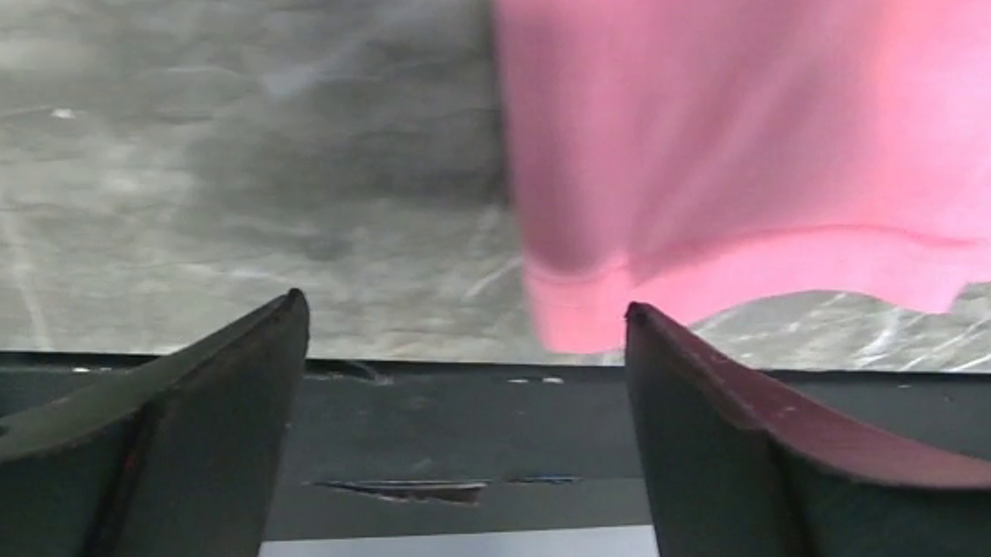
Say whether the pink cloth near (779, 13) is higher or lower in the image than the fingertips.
Higher.
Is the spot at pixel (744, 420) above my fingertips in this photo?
No.
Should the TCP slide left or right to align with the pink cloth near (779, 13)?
Right.
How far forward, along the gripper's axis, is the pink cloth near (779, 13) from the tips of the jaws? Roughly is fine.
About 3 cm.
